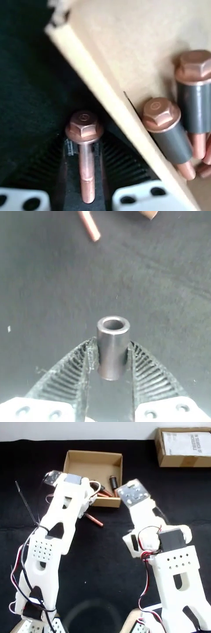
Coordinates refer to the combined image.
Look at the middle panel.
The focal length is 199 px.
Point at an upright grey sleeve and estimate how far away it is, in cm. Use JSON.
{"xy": [113, 338], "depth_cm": 11.5}
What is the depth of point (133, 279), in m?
0.24
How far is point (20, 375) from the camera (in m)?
0.24
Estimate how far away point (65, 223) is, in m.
0.23
